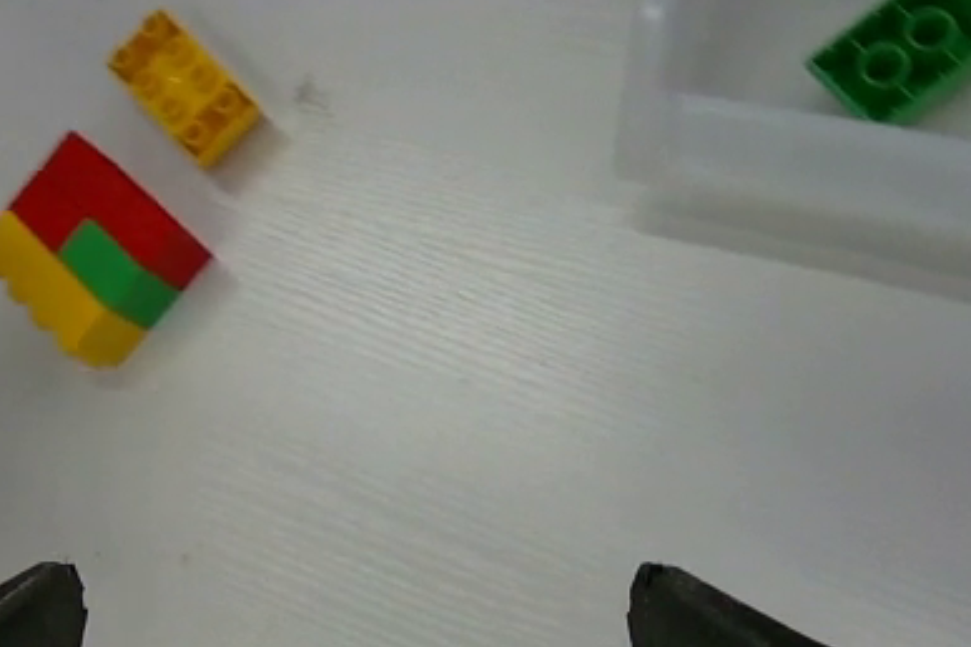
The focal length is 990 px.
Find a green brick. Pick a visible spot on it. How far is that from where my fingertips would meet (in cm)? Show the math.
Where the fingertips would meet: at (350, 586), depth ≈ 14.9 cm
Green brick: at (924, 43), depth ≈ 29.0 cm
Forward = object depth − fingertip depth = 29.0 − 14.9 = 14.1 cm
Right of the fingertips ≈ 17.1 cm
Down from the fingertips ≈ -14.1 cm
Total distance = √(forward² + right² + down²) = √(14.1² + 17.1² + (-14.1)²) = 26.3 cm
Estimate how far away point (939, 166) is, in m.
0.260
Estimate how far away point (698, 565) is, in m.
0.303
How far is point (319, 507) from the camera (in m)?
0.343
